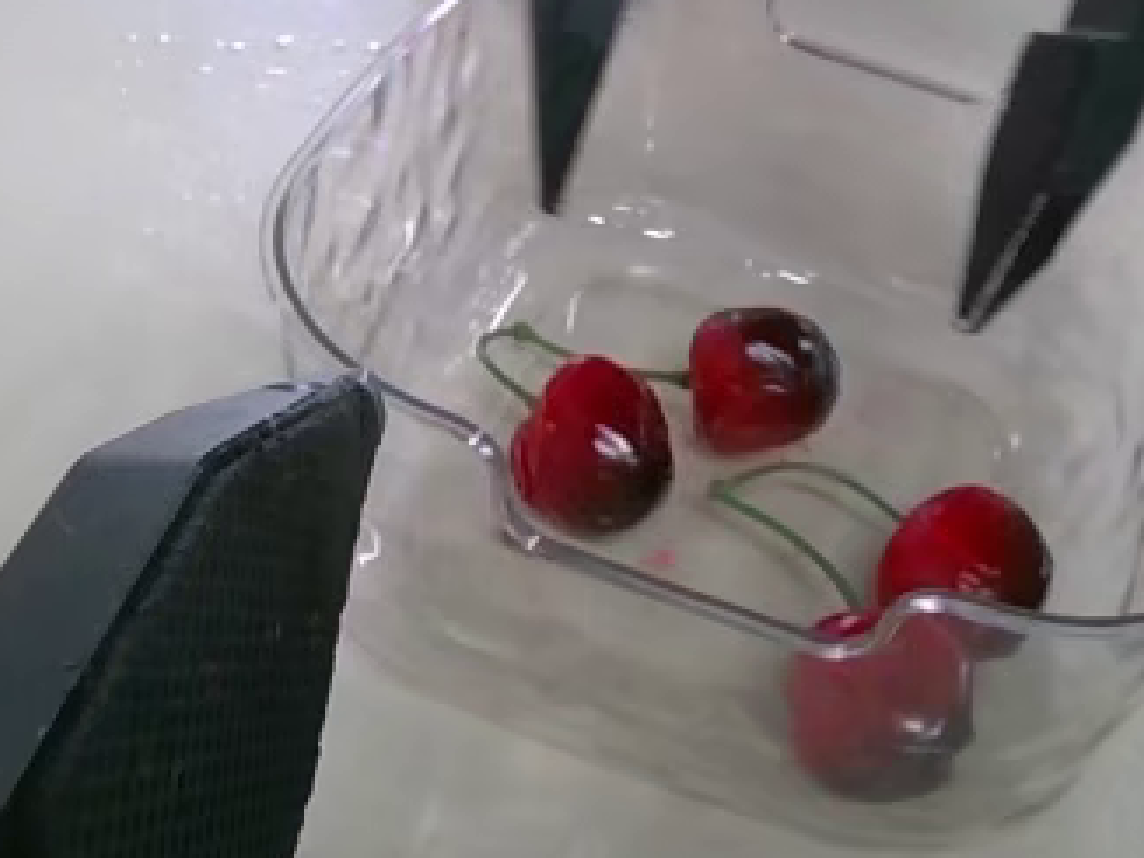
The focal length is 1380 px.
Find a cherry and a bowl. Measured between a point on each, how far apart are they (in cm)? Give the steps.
Cherry: pixel (767, 365), depth: about 26.2 cm
Bowl: pixel (1131, 450), depth: about 28.7 cm
Offset across the image: about 7.9 cm
Depth offset = 28.7 - 26.2 = 2.5 cm
Straight-line distance = sqrt(offset across the image^2 + depth offset^2) = sqrt(7.9^2 + 2.5^2) = 8.3 cm
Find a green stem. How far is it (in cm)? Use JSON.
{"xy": [767, 471], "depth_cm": 27.5}
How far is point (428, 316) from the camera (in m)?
0.29
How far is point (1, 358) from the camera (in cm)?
25.8
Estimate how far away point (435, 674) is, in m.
0.23
